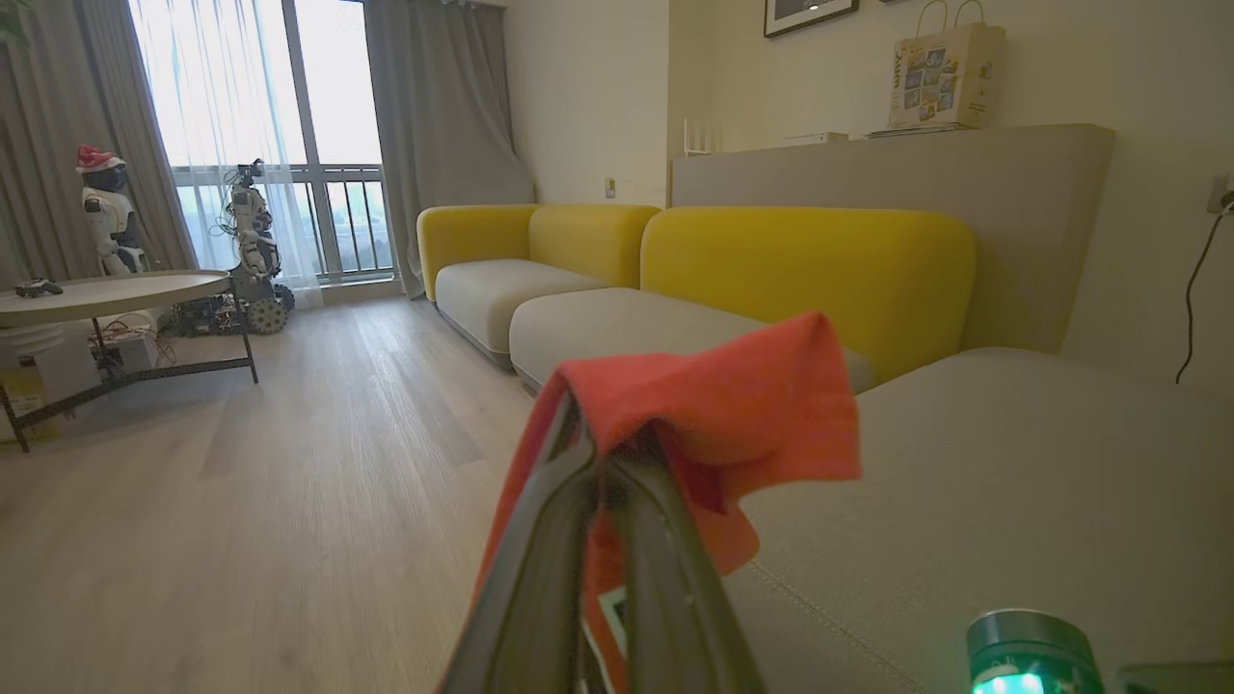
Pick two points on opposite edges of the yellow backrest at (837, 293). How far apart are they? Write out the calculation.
Physical span ≈ 114.3 cm
Edge pixels: (643, 288), (968, 297)
Span in the image = √((968 − 643)² + (297 − 288)²) = 325 px
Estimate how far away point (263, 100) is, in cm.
292.7
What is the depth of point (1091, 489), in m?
0.562
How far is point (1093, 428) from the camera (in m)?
0.713
